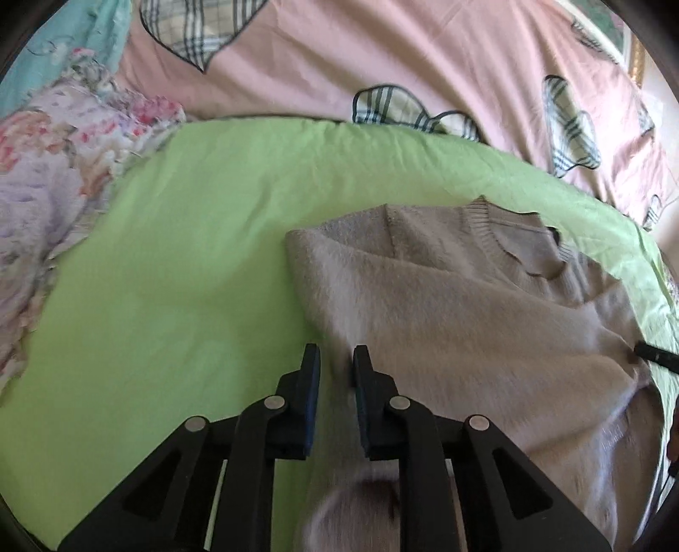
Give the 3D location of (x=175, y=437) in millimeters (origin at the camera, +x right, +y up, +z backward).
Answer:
(-48, -46, -58)

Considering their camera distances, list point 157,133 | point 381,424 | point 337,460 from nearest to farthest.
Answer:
1. point 381,424
2. point 337,460
3. point 157,133

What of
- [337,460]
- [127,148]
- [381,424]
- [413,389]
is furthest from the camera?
[127,148]

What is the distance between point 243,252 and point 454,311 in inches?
5.87

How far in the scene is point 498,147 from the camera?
303mm

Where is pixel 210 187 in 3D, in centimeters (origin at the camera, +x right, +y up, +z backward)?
(-11.4, 9.1, -21.2)

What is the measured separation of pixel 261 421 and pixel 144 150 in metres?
0.35

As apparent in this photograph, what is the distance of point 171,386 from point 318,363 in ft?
0.31

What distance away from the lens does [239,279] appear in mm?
169

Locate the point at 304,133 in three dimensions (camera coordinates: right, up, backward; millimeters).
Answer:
(-36, 180, -271)

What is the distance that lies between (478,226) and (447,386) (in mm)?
160

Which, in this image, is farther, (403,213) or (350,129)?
(350,129)

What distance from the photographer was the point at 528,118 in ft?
0.82

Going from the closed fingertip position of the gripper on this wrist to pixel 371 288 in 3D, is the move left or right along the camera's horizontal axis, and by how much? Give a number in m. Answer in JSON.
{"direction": "right", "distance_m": 0.022}

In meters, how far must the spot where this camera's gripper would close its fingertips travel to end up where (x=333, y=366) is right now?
0.007

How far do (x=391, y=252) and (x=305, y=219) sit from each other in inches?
2.88

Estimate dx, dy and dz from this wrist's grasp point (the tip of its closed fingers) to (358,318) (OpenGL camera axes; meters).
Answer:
(0.014, 0.017, -0.014)

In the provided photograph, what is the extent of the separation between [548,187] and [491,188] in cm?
16.2

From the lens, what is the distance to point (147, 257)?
170 millimetres

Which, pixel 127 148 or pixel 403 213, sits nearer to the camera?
pixel 403 213

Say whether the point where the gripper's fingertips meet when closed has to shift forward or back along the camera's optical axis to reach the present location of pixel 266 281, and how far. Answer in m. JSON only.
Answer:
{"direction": "forward", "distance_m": 0.040}

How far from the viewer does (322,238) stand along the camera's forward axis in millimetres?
177

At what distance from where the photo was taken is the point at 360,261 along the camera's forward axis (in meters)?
0.17

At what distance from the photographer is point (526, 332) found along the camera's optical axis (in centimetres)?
14.0

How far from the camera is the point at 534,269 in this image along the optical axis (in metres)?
0.21

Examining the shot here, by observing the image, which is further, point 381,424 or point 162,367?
point 162,367

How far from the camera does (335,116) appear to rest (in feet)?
0.96
